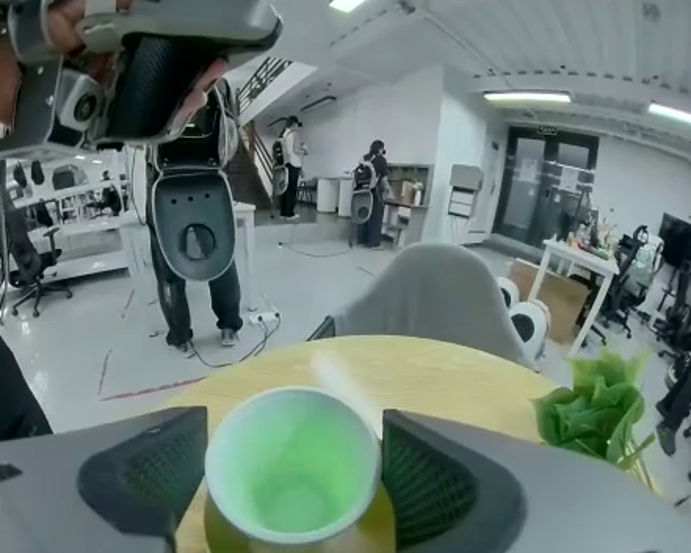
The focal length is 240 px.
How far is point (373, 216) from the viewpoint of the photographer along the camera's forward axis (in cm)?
360.3

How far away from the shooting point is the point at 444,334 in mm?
639

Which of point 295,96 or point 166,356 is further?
point 295,96

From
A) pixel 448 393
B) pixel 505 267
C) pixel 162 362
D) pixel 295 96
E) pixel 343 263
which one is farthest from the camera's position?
pixel 295 96

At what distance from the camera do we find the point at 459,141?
12.216 ft

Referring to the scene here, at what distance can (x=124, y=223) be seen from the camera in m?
1.032

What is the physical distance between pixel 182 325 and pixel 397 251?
3.207 m

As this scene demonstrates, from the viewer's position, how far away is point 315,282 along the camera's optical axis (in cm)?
231.2

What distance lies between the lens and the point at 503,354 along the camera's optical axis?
0.522 meters

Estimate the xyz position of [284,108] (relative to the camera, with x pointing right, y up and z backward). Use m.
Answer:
(-1.338, 4.233, -5.172)

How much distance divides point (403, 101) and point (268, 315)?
13.637ft

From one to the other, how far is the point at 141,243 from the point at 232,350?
0.896 meters

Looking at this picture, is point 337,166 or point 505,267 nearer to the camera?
point 505,267

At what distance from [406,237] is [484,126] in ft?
9.669

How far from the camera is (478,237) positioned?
5300mm

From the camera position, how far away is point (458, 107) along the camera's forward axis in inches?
135.29

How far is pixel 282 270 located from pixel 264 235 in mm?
1088

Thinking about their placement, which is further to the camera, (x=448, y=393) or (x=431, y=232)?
(x=431, y=232)

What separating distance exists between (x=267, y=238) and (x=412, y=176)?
2509 millimetres

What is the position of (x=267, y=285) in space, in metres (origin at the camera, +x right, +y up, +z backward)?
(-0.723, -0.083, -2.109)

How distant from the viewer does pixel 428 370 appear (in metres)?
0.285

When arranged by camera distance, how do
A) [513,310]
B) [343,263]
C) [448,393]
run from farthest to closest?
[343,263], [513,310], [448,393]

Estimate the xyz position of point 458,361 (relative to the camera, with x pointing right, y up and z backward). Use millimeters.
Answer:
(157, -111, -307)
